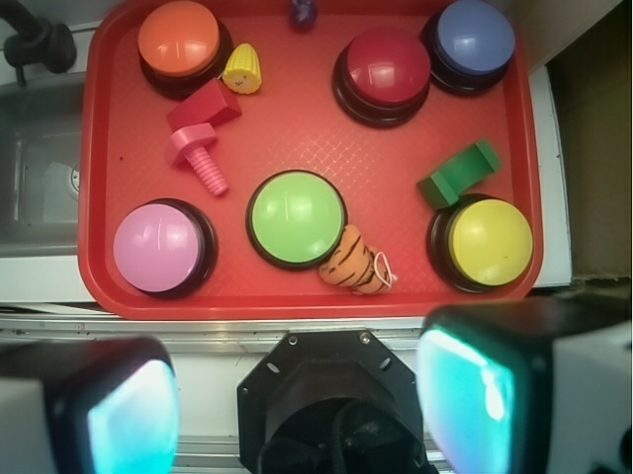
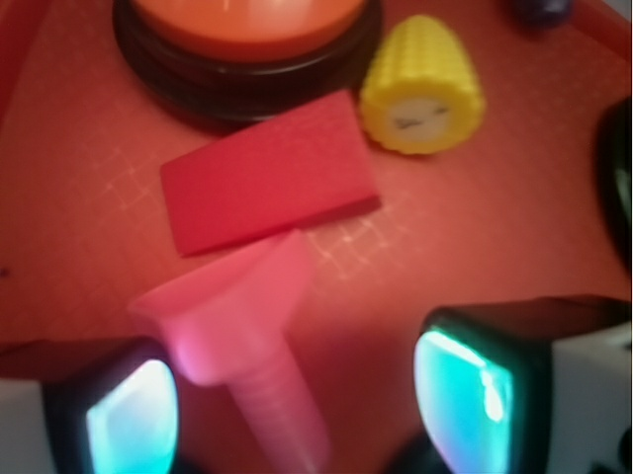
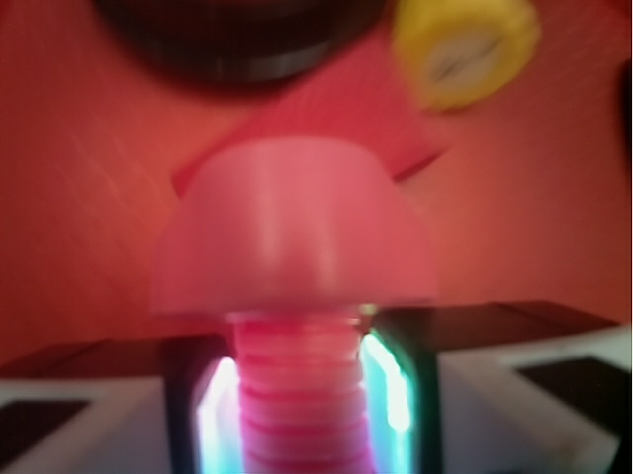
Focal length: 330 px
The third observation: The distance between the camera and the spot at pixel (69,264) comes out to 3 inches.
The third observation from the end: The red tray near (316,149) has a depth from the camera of 12 inches.
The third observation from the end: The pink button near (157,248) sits 10 inches from the camera.
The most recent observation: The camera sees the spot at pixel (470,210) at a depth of 4 inches.
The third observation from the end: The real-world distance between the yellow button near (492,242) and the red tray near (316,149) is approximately 7 inches.
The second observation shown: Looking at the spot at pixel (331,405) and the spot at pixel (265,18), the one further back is the spot at pixel (331,405).
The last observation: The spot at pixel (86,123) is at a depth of 4 inches.
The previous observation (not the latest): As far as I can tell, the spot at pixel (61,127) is 4 inches from the camera.
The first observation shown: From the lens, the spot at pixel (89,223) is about 11 inches away.
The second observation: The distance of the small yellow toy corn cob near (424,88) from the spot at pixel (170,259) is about 3 inches.
